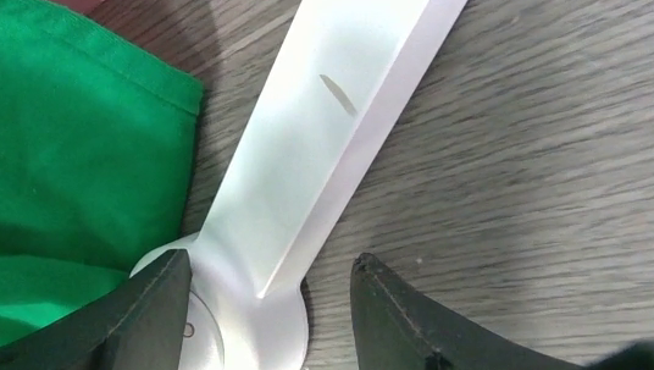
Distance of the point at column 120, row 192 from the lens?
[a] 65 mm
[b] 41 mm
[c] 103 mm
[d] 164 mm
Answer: [d]
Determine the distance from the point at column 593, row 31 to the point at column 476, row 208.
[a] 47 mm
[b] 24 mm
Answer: [a]
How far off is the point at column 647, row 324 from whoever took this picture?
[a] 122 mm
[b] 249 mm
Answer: [a]
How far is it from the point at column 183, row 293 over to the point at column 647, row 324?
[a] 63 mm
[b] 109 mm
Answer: [b]
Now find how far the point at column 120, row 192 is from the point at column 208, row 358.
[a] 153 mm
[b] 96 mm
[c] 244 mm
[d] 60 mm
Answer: [d]
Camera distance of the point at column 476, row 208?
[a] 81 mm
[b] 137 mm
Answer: [b]
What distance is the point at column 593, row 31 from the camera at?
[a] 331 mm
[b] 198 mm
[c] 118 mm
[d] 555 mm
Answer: [c]
